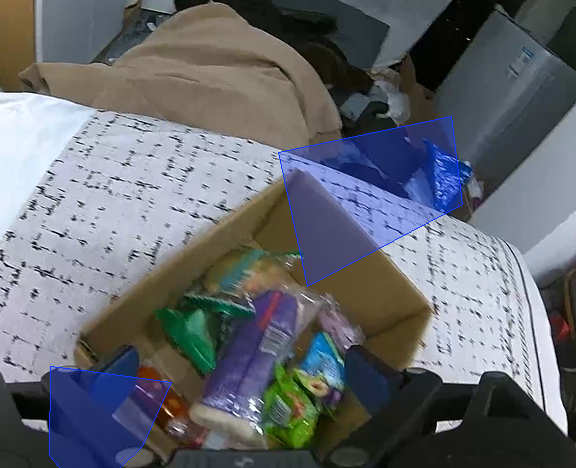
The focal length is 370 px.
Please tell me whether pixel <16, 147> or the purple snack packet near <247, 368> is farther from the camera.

pixel <16, 147>

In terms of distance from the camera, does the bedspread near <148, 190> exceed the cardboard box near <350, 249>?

yes

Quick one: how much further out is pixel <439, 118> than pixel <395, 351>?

approximately 1.218 m

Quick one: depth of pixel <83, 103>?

approximately 0.486 m

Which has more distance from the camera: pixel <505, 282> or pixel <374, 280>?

pixel <505, 282>

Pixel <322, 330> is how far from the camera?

approximately 0.274 m

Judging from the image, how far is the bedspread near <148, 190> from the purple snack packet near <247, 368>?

approximately 0.204 m

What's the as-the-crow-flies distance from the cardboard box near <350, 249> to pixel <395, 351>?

approximately 0.086 m

